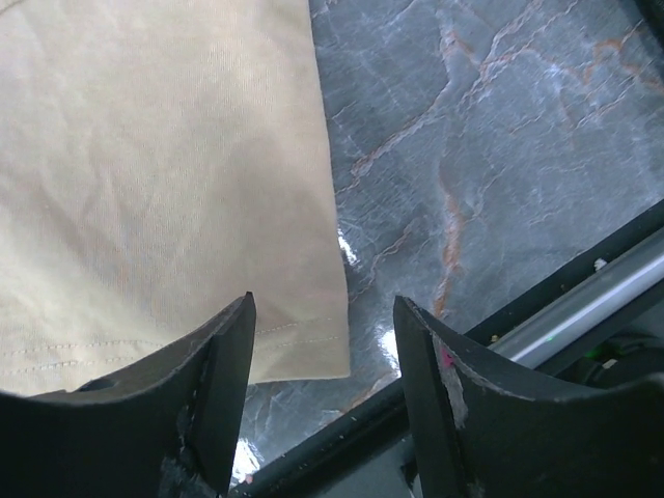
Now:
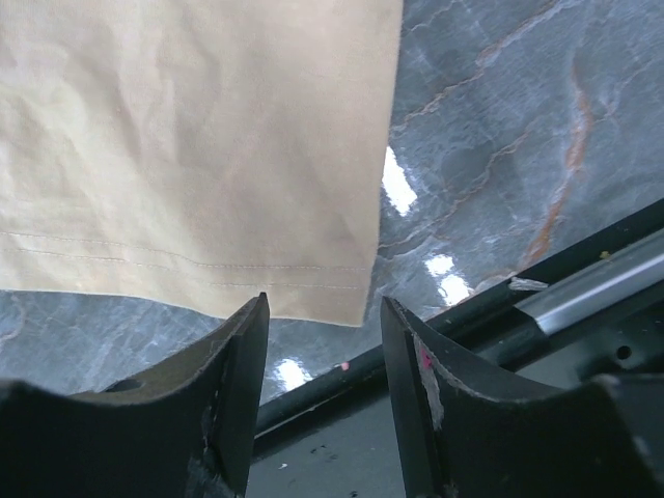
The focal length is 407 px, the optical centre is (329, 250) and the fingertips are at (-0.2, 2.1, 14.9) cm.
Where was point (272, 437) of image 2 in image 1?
out of view
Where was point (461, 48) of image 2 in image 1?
[336, 159]
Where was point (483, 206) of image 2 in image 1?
[372, 306]
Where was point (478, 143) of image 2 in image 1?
[361, 246]
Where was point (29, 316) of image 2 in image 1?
out of view
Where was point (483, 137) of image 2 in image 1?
[366, 240]
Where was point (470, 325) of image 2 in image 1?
[375, 421]
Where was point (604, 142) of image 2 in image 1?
[475, 240]
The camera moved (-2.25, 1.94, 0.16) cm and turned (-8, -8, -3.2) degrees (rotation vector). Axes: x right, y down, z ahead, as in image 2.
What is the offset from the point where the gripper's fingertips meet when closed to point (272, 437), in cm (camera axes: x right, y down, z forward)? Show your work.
In image 1: out of view, so can't triangulate
Estimated depth ≈ 19.0 cm
Right of the camera = (x - centre x) * depth / focal length = (272 - 329) * 19.0 / 407 = -2.7 cm
Down from the camera = (y - centre y) * depth / focal length = (437 - 250) * 19.0 / 407 = 8.7 cm
Offset = (right, down, depth) - fingertips = (-2.7, 8.7, 19.0) - (-0.2, 2.1, 14.9) = (-2.5, 6.6, 4.1) cm
If I closed now, would that point be between the fingertips? no
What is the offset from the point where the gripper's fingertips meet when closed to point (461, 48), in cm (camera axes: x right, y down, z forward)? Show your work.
In image 1: (336, 159)
Lens distortion: small
With the camera's turn undone = (336, 159) rotated by (8, 8, 3.2) degrees = (402, 97)
Shift in x = 402 - 461 = -59 px
Pixels from centre = 402 - 329 = 73 px
Depth = (focal length * move right - pixels from centre * move ahead) / shift = (407 * (-2.25) - 73 * 0.16) / (-59) = (-915.75 - 11.68) / (-59) = -927.43 / (-59) = 15.7 cm
Right of the camera = (x - centre x) * depth / focal length = (461 - 329) * 15.7 / 407 = 5.1 cm
Down from the camera = (y - centre y) * depth / focal length = (48 - 250) * 15.7 / 407 = -7.8 cm
Offset = (right, down, depth) - fingertips = (5.1, -7.8, 15.7) - (-0.2, 2.1, 14.9) = (5.3, -9.9, 0.8) cm
If I closed now, would that point be between the fingertips? no
